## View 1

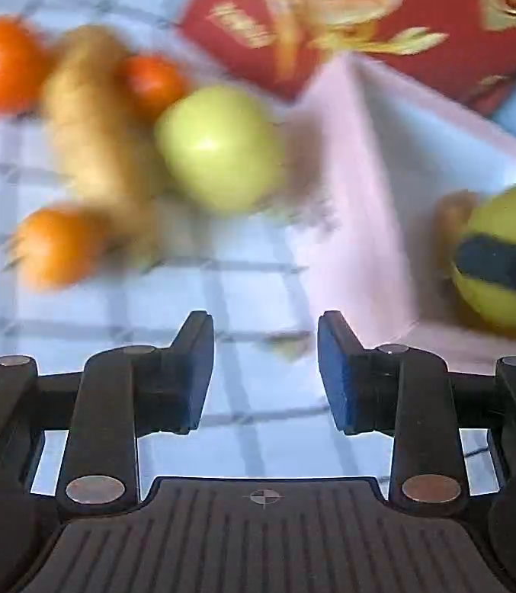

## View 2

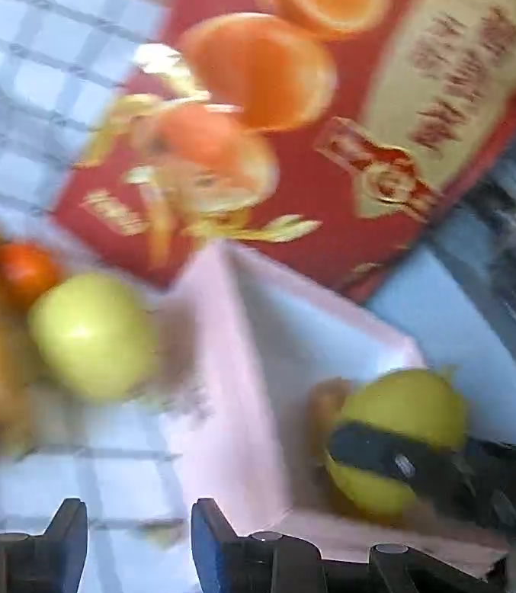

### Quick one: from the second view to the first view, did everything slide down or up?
up

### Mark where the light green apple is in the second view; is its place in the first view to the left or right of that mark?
right

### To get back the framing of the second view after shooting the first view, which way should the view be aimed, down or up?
up

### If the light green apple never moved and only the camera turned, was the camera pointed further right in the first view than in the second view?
no

